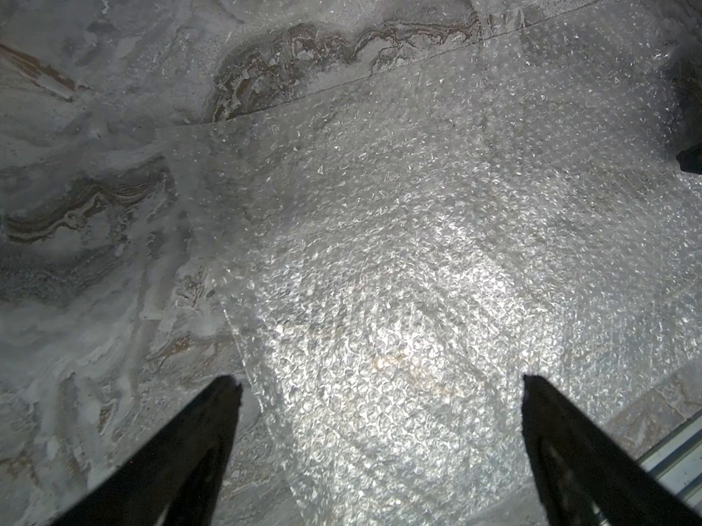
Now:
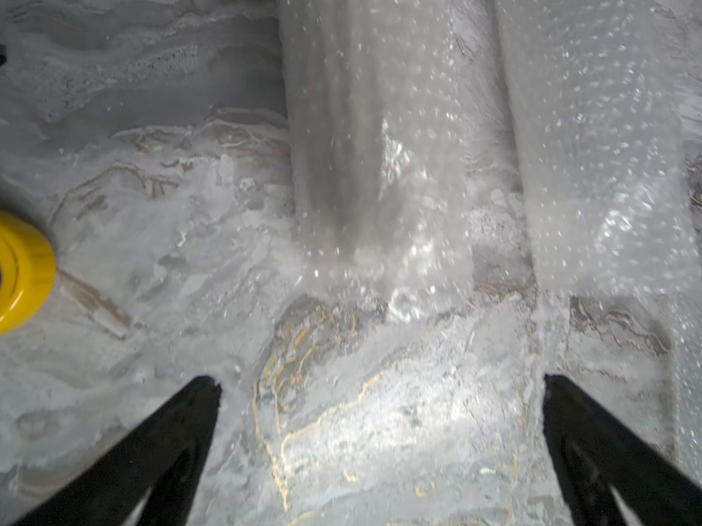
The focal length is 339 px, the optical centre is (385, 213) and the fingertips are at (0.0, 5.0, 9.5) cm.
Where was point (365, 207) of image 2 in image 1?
out of view
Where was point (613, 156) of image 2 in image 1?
out of view
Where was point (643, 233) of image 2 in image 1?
out of view
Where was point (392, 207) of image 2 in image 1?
out of view
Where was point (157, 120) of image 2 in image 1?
out of view
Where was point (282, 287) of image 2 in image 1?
[213, 43]
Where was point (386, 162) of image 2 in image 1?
out of view
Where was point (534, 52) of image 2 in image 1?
out of view
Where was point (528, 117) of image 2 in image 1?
out of view
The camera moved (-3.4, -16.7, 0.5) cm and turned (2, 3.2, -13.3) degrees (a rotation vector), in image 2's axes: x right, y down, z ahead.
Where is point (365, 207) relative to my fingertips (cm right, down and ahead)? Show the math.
Match in image 1: out of view, so can't triangulate
Depth ≈ 15.1 cm
Right of the camera = (x - centre x) · depth / focal length = (365 - 385) · 15.1 / 339 = -0.9 cm
Down from the camera = (y - centre y) · depth / focal length = (207 - 213) · 15.1 / 339 = -0.3 cm
From the fingertips = (right, down, depth) - fingertips = (-0.9, -0.3, 15.1) - (0.0, 5.0, 9.5) = (-0.9, -5.3, 5.6) cm
If I closed now, would that point be between the fingertips? no
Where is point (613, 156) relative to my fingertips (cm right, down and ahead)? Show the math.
Match in image 1: out of view, so can't triangulate
Depth ≈ 20.3 cm
Right of the camera ≈ 13.7 cm
Down from the camera ≈ -3.2 cm
From the fingertips = (right, down, depth) - fingertips = (13.7, -3.2, 20.3) - (0.0, 5.0, 9.5) = (13.7, -8.2, 10.8) cm
If I closed now, would that point be between the fingertips? no
